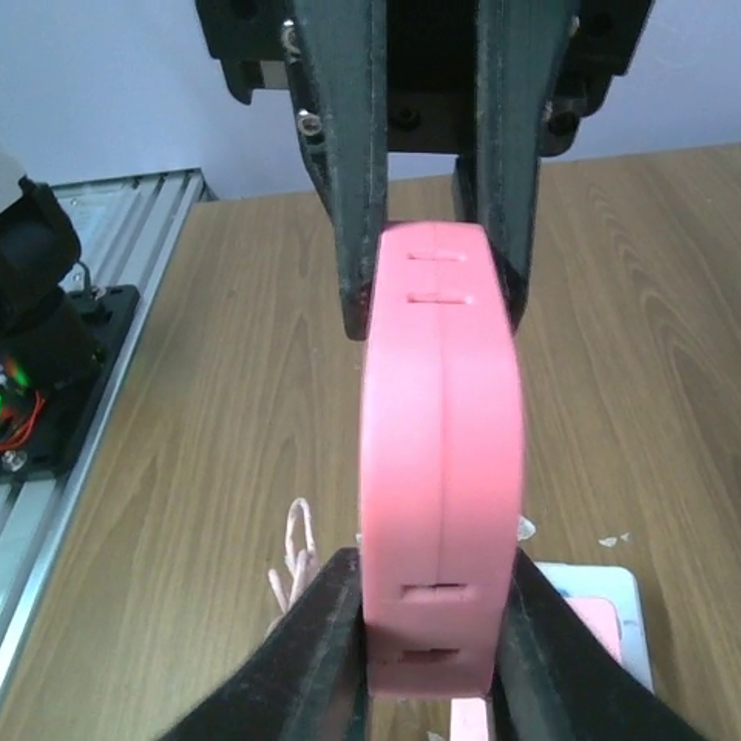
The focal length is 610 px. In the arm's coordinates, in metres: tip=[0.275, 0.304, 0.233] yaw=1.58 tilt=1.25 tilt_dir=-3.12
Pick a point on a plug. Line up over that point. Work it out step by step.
Plug: at (440, 448)
Spot straight below the gripper: (430, 580)
Gap right in the picture ≈ 0.003 m
Gap up in the picture ≈ -0.007 m (as if seen from straight overhead; perspective puts the point's pixel above the landing spot)
Picture right, in the arm's axes = (cos(yaw), sin(yaw)) = (cos(1.58), sin(1.58)) = (-0.009, 1.000)
Picture up, in the arm's axes = (-sin(yaw), cos(yaw)) = (-1.000, -0.009)
Move = gap right × picture right + gap up × picture up = 0.003 × (-0.009, 1.000) + (-0.007) × (-1.000, -0.009) = (0.007, 0.003) m
New position = tip + move = (0.275, 0.304) + (0.007, 0.003) = (0.282, 0.307) m
Distance to move = √(0.007² + 0.003²) = 0.008 m
Lined up to begin with (within 0.02 m)? 0.008 < 0.02, so yes
